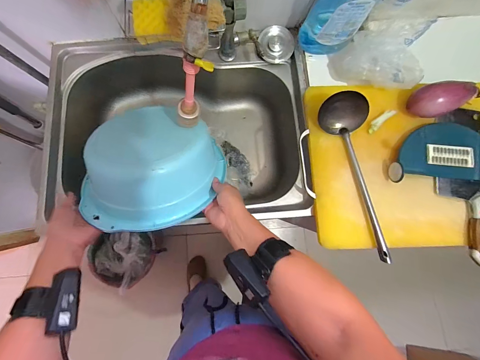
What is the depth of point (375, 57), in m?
0.438
